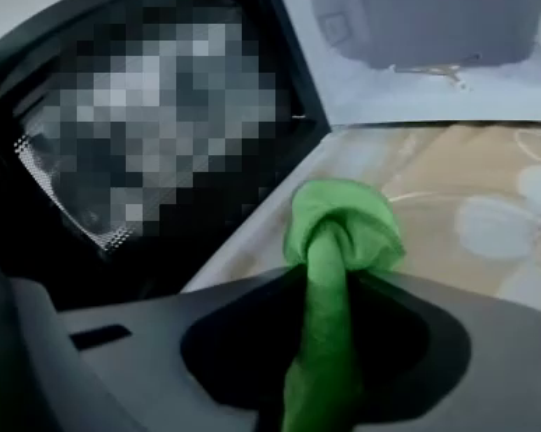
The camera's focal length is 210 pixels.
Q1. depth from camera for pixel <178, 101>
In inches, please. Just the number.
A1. 6.8

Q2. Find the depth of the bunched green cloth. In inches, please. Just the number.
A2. 4.0

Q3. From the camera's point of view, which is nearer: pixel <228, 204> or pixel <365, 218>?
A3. pixel <365, 218>

